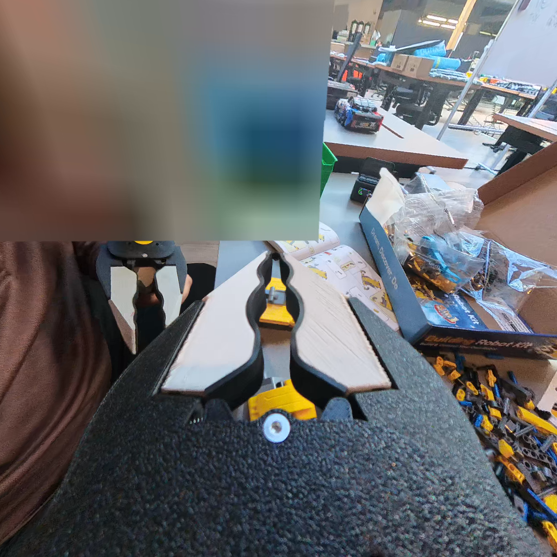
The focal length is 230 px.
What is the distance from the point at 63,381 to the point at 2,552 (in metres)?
0.148

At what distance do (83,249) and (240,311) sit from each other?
0.367m

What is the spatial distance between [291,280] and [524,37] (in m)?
3.676

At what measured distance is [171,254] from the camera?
0.300 m

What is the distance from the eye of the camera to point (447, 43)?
495.5 centimetres

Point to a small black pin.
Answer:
[275, 256]

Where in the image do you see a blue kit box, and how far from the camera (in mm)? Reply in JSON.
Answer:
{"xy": [392, 286], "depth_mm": 369}

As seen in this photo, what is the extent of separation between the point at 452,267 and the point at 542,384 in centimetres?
18.3

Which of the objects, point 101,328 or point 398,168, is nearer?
point 101,328

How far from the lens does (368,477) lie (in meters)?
0.045

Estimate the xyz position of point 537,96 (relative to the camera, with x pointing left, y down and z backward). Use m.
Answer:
(-3.661, -2.581, -3.308)

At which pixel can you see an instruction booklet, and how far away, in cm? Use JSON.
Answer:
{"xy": [346, 270], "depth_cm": 40.0}

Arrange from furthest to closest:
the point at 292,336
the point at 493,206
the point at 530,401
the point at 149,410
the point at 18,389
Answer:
1. the point at 493,206
2. the point at 530,401
3. the point at 18,389
4. the point at 292,336
5. the point at 149,410

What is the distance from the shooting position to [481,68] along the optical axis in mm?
2190

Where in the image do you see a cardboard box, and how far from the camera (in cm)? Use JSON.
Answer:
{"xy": [524, 205], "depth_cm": 44.2}

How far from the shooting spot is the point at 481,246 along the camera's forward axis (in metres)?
0.421

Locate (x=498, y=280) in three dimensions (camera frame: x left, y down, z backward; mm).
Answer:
(-351, 3, -372)

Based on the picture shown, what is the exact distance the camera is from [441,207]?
0.327 meters

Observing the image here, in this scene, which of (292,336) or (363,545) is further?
(292,336)

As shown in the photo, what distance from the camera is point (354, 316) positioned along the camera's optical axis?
8.8 centimetres

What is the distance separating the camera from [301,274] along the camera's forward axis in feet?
0.372
